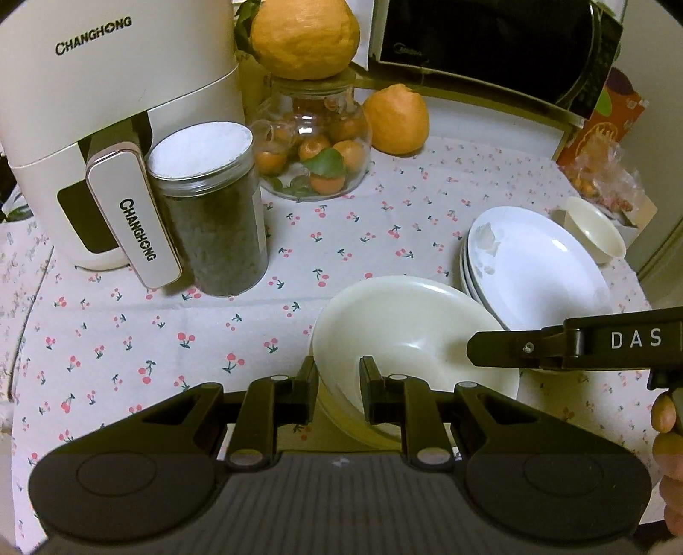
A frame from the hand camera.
Can you see the dark jar? Reply YES or NO.
YES
Locate a single small cream bowl with one point.
<598, 235>
Can you tell how far the microwave located at <490, 38> is from the camera?
29.2 centimeters
Does the spot at pixel <546, 385> sit beyond the 30 centimeters mark from the camera? Reply YES or NO.
NO
Please tell me the depth of the cherry-print tablecloth located at <170, 341> as seen from the camera.
21.6 centimeters
Give the depth of the spot at pixel <286, 247> relative to the camera.
28.1 centimeters
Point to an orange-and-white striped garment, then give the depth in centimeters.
not in this picture
